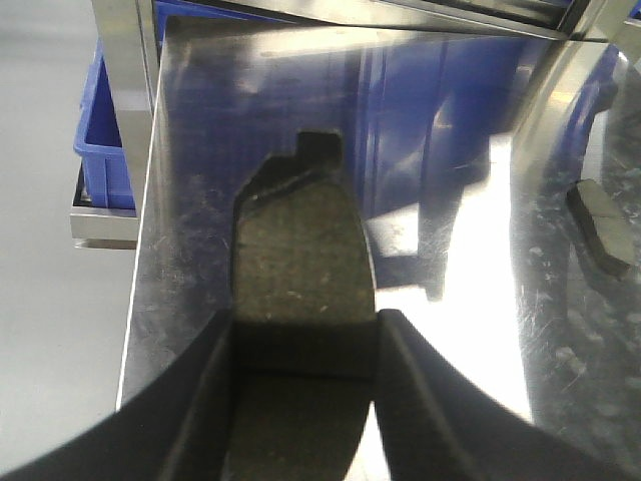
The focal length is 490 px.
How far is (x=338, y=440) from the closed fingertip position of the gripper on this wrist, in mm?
26

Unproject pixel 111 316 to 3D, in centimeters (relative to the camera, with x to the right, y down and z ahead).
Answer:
(-45.0, 22.2, 113.6)

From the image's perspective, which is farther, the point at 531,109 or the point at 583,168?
the point at 531,109

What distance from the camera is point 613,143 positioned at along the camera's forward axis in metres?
0.554

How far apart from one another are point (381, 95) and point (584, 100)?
258 mm

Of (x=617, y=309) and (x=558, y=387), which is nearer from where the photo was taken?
(x=558, y=387)

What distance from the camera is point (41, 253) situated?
4.002 ft

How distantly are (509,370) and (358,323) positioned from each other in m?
0.293

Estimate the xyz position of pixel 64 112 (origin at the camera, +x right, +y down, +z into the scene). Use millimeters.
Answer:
(-738, -321, 1505)

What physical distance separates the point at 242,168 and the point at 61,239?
3.206 feet

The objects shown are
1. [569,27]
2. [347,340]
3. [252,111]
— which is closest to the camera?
[347,340]

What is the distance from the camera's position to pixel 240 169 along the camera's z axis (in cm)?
44.6

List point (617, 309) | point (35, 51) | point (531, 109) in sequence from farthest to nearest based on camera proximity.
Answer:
point (35, 51), point (531, 109), point (617, 309)

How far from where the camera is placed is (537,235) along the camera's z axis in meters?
0.446

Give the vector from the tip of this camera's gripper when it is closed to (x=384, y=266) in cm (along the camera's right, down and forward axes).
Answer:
(6.0, 0.8, 27.8)

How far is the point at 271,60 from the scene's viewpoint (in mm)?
566

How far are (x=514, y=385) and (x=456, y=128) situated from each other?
28.0 centimetres

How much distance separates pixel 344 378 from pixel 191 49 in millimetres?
520

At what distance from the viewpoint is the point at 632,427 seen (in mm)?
342

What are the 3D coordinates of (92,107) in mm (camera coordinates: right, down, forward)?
(-385, -198, 886)

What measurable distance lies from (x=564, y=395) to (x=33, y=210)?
51.21 inches

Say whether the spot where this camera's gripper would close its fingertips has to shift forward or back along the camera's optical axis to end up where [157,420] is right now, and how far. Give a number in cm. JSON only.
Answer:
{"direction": "back", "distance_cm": 4.9}

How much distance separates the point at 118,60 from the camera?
2.037ft

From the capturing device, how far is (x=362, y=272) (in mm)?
110

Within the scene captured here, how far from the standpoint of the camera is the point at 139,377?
0.316 meters

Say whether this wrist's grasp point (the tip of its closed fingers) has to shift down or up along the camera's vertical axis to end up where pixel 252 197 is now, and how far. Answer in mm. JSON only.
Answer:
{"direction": "up", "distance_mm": 35}

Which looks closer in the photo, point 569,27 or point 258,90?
point 258,90
